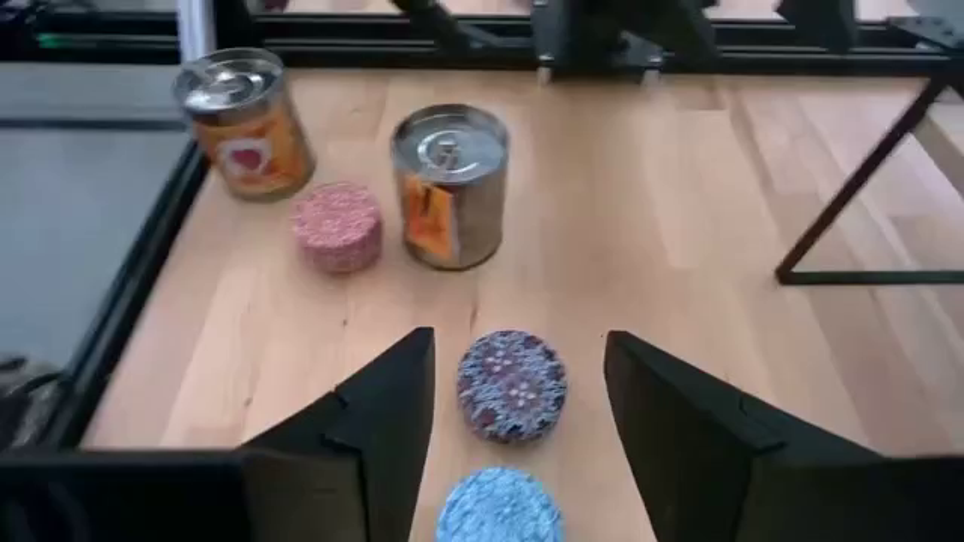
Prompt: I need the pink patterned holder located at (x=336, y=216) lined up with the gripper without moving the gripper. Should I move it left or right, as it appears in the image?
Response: Right.

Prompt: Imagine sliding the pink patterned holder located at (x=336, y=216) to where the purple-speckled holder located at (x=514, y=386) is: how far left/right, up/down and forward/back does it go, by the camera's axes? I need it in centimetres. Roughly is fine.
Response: Right by 12 cm / down by 10 cm / back by 7 cm.

